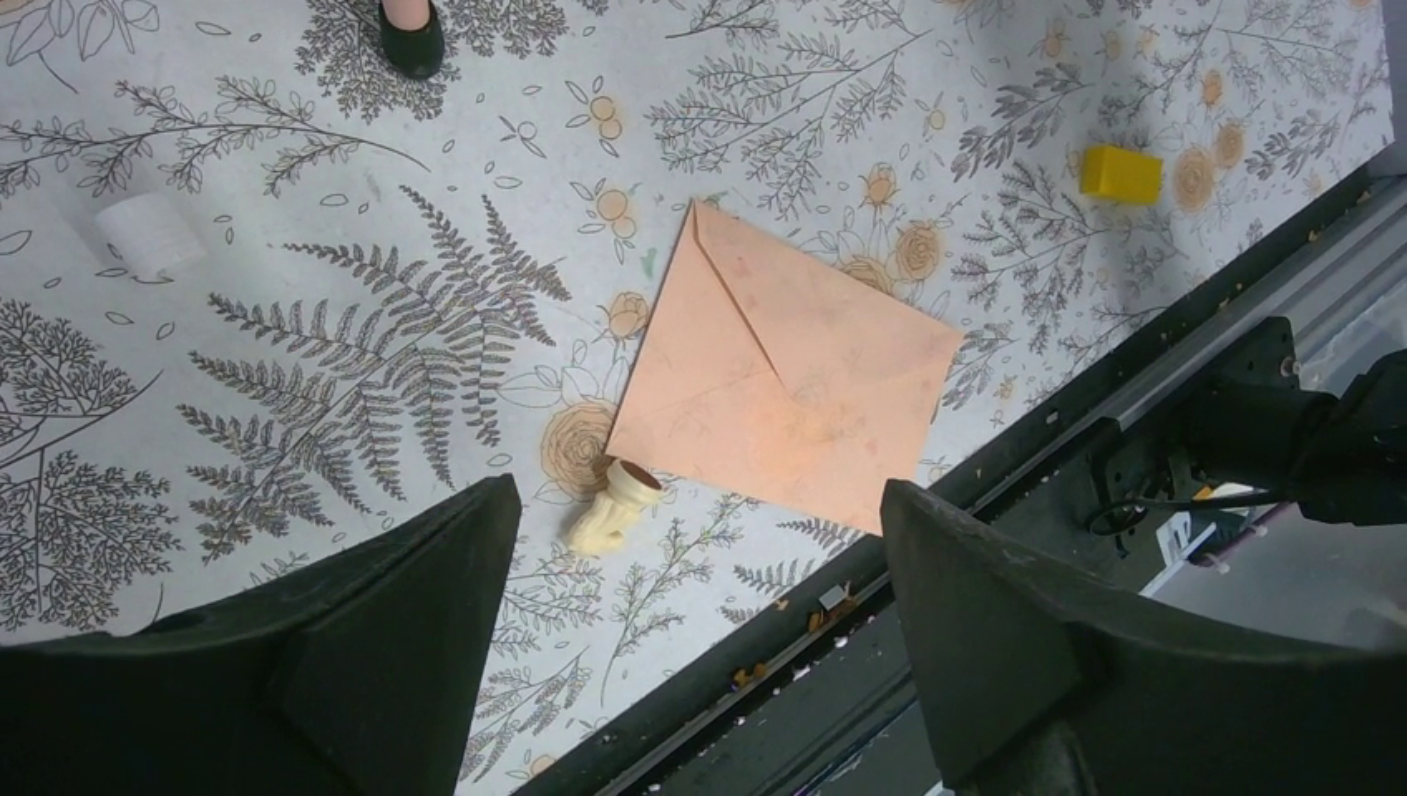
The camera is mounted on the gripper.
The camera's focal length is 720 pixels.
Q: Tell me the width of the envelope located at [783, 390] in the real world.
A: 0.110 m
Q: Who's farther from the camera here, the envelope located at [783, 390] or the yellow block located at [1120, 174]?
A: the yellow block
